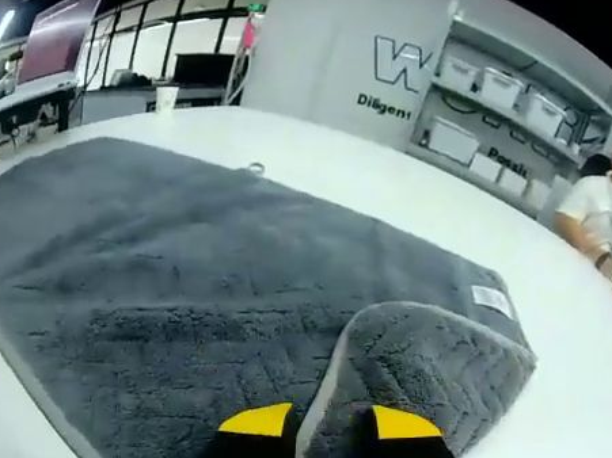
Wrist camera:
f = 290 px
Which one's further back, pixel x=273, y=419 or pixel x=388, y=83? Answer in JSON.

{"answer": "pixel x=388, y=83"}

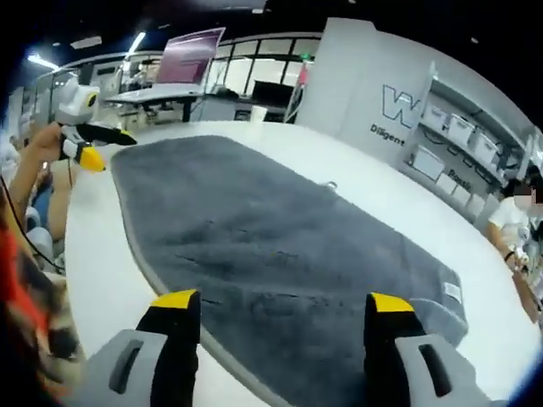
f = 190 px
Which one's further back, pixel x=254, y=85 or pixel x=156, y=238? Answer in JSON.

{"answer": "pixel x=254, y=85"}

